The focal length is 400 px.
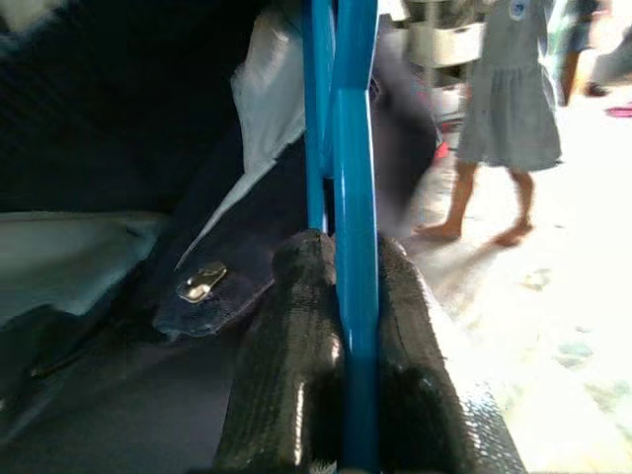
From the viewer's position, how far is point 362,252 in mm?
67

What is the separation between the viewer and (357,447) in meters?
0.060

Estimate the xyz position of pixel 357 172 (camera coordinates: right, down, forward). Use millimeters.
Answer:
(8, -11, 72)

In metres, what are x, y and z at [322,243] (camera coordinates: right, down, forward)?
(0.001, 0.002, 0.080)

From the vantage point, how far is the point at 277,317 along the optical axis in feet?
0.205

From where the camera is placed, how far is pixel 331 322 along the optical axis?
0.062 meters

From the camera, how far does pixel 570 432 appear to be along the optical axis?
0.897 m

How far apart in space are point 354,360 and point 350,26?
5.7cm

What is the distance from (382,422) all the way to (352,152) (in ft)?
0.148

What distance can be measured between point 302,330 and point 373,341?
0.040ft

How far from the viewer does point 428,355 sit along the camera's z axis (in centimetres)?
5.7

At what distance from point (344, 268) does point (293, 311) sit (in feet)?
0.036

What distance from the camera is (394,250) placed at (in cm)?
8.0

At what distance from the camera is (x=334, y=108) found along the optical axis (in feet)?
0.248

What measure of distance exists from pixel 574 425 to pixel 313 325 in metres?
1.112

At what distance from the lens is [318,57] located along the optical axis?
0.106 meters

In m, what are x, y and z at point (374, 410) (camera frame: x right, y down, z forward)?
(0.009, 0.027, 0.061)
